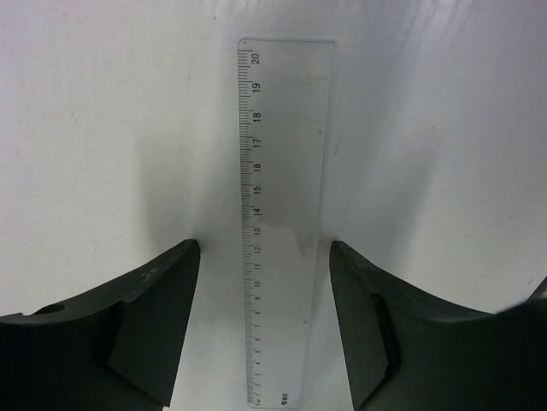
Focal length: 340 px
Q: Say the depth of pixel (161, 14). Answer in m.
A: Somewhere near 0.105m.
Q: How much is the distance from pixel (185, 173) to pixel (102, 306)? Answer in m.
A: About 0.067m apart.
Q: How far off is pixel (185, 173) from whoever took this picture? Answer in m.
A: Somewhere near 0.131m.
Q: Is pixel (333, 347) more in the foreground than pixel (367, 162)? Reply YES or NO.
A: NO
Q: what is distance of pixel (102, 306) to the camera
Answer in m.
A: 0.075m or so.
